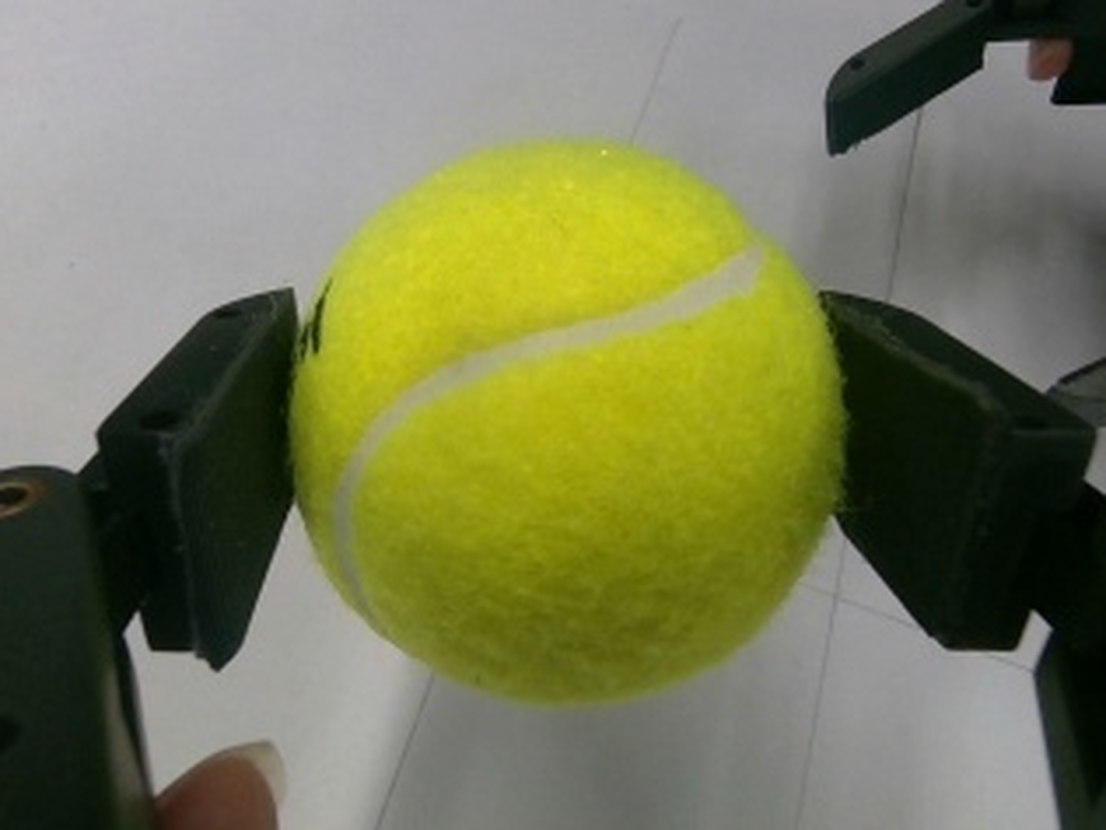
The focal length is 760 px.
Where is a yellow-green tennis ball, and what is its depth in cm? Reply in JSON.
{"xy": [568, 415], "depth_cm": 7.7}
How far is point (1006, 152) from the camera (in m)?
0.27
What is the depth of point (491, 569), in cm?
7.9
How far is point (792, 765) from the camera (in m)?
0.18
